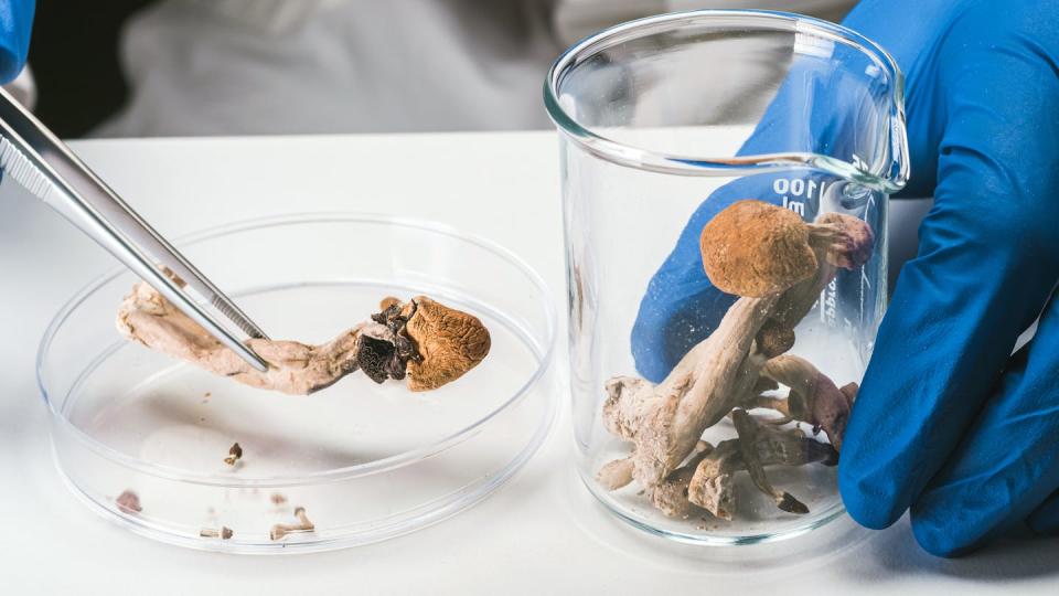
The glass beaker — how long is it in millimetres? A rough figure will do. Answer in JSON. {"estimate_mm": 86}
Which has the larger depth value, the plastic petri dish or the brown mushroom cap at <756, 248>? Answer in JSON. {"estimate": "plastic petri dish"}
Please tell me the depth of the beaker rim at <749, 161> as seen from the camera. Use millimetres. A rough figure will do. Answer in JSON. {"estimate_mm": 260}
will need to grip the glass beaker, how wide is it
Use millimetres. A rough figure will do. Answer in JSON. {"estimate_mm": 52}
Do you think the petri dish rim at <335, 471> or the beaker rim at <749, 161> is bigger in real life? Answer in JSON. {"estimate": "petri dish rim"}
Okay, and how long is the plastic petri dish in millimetres? A rough figure will do. Answer in JSON. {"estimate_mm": 95}
How far off is the glass beaker from whoever took this picture in millimetres? A rough figure will do. Answer in JSON. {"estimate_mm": 272}
Before I go further, how long is the mushroom fragment at <329, 361> in millimetres? A rough figure will do. Answer in JSON. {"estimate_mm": 67}
